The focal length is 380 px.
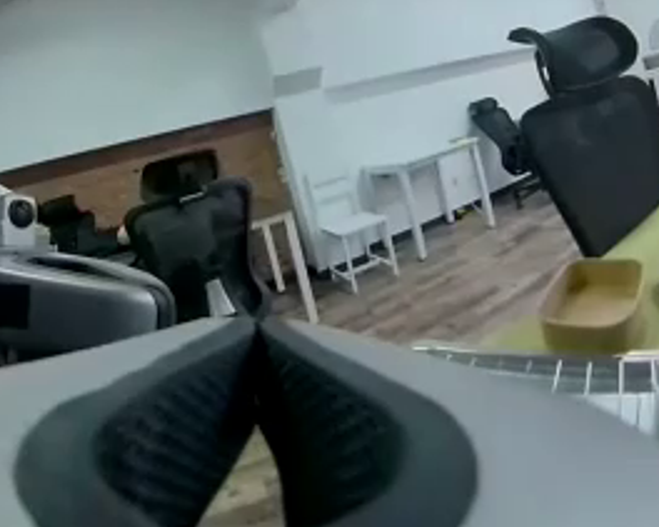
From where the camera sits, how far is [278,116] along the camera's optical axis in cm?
264.5

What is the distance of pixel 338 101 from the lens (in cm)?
282.7

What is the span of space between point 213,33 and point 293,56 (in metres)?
0.645

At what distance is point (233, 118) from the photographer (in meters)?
2.594

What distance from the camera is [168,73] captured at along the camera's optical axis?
7.479 ft

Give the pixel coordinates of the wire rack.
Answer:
(595, 378)

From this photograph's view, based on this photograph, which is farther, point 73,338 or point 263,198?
point 263,198

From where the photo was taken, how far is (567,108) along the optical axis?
2.136ft

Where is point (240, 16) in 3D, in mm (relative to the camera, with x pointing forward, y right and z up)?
(2370, -640, 1848)

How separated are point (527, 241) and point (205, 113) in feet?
8.255

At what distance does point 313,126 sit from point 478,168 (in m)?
1.445

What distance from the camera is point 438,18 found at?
300.8 centimetres

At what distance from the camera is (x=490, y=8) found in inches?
127.64

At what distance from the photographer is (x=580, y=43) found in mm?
667

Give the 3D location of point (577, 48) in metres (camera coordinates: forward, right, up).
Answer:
(0.664, 0.555, 0.410)

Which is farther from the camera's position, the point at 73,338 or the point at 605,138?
the point at 605,138

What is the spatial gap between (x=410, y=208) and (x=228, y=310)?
1827mm

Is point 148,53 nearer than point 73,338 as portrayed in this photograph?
No
